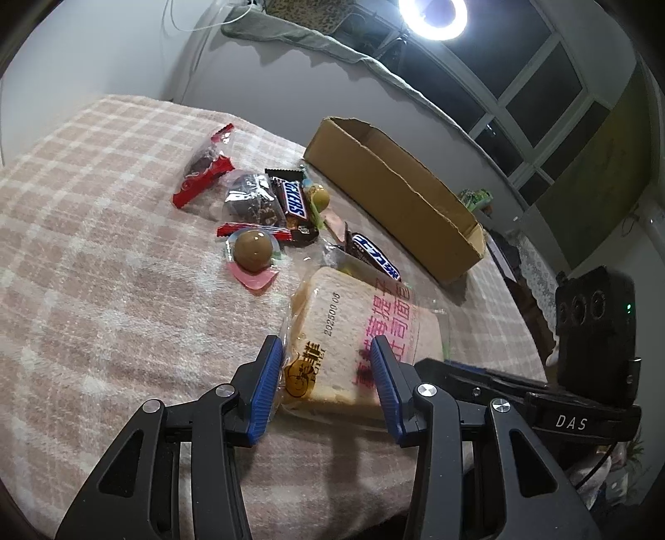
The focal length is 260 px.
- the round brown candy located at column 252, row 248 real width (millimeters): 26
- which farther the bagged bread slice or the round brown candy located at column 252, row 248: round brown candy
- the bagged bread slice located at column 340, row 312 / the cardboard box located at column 358, row 158 distance (millimeters): 212
